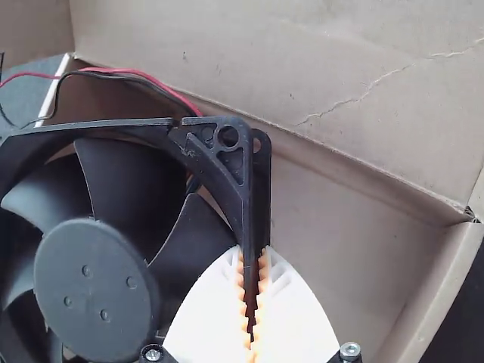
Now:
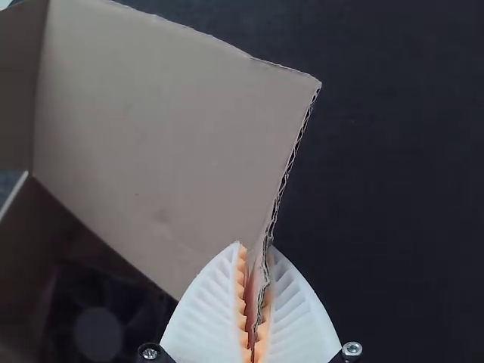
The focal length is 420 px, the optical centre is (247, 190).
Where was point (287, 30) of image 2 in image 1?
out of view
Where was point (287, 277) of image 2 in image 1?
moved
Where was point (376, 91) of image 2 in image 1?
out of view
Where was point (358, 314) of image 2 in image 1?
out of view
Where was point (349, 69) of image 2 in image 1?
out of view
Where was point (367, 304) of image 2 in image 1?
out of view
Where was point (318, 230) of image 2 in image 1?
out of view
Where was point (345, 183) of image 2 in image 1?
out of view
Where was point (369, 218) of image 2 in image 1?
out of view
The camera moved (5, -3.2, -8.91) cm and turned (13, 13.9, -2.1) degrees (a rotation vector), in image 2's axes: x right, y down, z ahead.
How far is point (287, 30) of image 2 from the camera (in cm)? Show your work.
In image 1: out of view, so can't triangulate
Depth by eye: about 37.9 cm
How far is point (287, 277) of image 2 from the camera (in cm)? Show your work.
In image 1: it moved, so can't triangulate
Depth by eye: about 13.2 cm
